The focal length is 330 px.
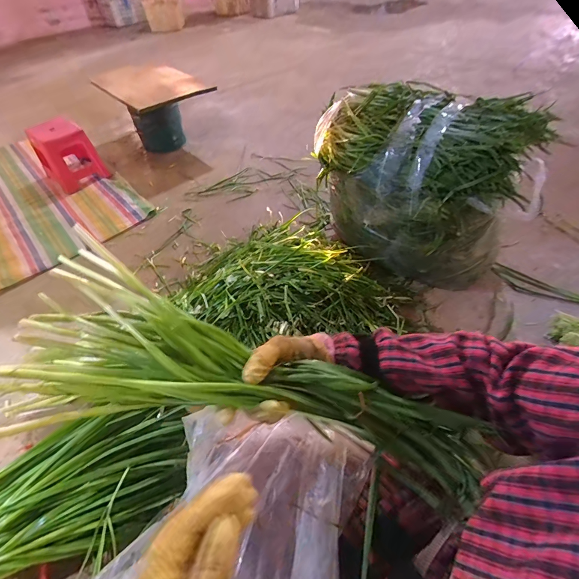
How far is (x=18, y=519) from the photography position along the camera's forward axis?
0.497 meters

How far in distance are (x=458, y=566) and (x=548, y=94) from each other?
4.626ft

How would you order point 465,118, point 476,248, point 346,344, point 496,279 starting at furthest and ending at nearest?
point 496,279 > point 476,248 > point 465,118 > point 346,344

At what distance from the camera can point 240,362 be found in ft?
1.146

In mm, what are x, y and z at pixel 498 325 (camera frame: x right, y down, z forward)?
(673, 115, 1058)

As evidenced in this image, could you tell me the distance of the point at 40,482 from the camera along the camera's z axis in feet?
1.703

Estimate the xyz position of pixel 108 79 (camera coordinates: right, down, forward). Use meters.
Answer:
(-1.052, -1.227, 1.912)

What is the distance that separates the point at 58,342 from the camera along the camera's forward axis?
0.325 m

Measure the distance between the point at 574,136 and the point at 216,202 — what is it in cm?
173.4

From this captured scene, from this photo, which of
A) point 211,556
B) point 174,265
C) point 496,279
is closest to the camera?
point 211,556

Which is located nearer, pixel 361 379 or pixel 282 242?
pixel 361 379

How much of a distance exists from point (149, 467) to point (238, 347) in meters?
0.367

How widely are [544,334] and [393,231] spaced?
55.7 cm

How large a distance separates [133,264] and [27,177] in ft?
3.976

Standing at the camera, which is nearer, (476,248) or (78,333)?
(78,333)

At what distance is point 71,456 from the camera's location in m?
0.544

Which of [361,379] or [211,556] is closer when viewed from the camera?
[211,556]

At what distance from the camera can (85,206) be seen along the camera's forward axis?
166.2 cm

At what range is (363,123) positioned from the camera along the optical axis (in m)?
0.890

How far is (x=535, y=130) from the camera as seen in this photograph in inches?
28.57

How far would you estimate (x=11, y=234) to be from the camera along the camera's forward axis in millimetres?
1553

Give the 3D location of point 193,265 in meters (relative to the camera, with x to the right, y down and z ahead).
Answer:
(-0.393, -0.099, 1.341)

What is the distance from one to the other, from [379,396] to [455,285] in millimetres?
884
